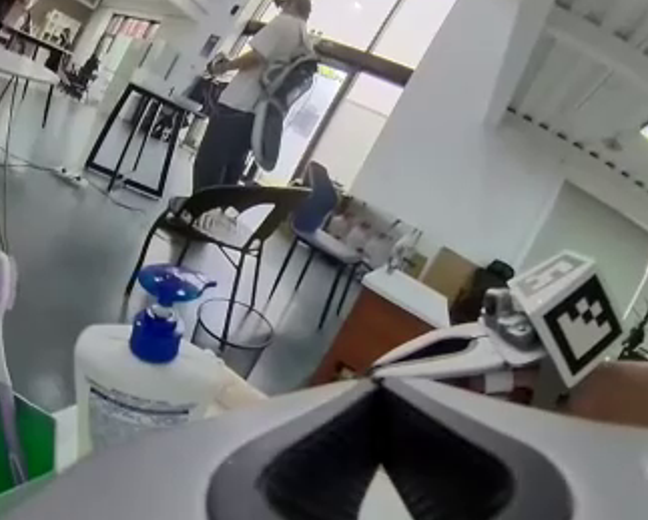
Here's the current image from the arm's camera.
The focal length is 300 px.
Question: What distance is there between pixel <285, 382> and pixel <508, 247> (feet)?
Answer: 10.8 ft

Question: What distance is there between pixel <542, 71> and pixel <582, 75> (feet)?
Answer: 1.3 ft

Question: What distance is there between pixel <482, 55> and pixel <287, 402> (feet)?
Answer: 15.4 ft

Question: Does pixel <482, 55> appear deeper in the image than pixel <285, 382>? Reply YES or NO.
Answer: YES

